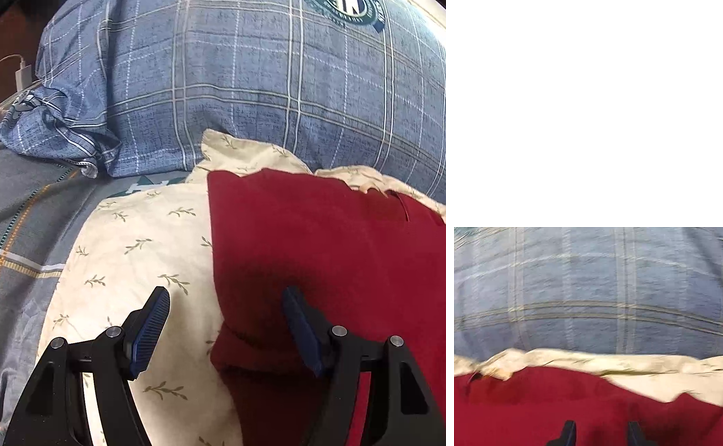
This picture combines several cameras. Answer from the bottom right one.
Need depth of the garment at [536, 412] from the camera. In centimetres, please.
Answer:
18.0 centimetres.
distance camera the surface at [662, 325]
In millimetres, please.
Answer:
Looks like 239 millimetres.
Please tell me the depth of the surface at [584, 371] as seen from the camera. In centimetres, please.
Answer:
Maybe 23.1 centimetres.
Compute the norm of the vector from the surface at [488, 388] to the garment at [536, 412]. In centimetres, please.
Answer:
9.0 centimetres
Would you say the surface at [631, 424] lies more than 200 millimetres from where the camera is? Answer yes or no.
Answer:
No.
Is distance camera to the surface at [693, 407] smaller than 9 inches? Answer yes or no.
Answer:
Yes.
